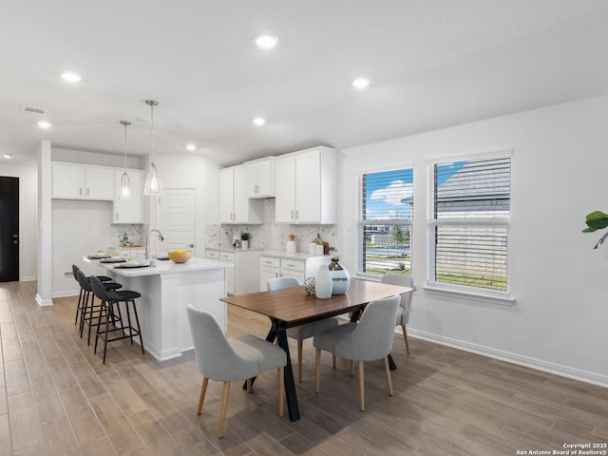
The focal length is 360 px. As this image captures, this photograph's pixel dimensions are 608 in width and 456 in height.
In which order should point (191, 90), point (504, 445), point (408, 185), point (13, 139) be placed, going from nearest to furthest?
point (504, 445), point (191, 90), point (408, 185), point (13, 139)

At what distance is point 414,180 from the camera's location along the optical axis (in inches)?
171

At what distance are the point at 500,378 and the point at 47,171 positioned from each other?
6776mm

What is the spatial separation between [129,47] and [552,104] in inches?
142

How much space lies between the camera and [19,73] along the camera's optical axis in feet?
10.3

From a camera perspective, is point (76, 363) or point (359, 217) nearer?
point (76, 363)

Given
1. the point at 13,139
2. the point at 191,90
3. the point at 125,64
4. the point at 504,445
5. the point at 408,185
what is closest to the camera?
the point at 504,445

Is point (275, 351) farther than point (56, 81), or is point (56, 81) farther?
point (56, 81)

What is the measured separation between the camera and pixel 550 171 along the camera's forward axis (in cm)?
330

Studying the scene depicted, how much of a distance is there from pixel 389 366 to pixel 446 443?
112 cm

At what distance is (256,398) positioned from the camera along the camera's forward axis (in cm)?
280

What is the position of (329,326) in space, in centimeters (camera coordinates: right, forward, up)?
(23, 330, -90)

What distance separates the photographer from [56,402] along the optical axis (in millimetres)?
2748

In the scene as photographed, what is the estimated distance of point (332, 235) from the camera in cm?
536

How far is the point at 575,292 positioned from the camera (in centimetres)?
317

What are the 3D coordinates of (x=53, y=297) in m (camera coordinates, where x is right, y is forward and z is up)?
(-4.42, 6.33, -1.23)

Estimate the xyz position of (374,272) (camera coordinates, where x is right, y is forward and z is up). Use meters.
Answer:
(0.97, 4.92, -0.61)

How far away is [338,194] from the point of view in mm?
5227

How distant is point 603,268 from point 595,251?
153 millimetres

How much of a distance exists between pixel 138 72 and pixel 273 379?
293 cm

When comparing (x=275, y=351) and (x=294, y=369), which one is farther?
(x=294, y=369)

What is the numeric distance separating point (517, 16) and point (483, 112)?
4.68 feet

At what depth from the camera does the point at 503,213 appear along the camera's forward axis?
144 inches
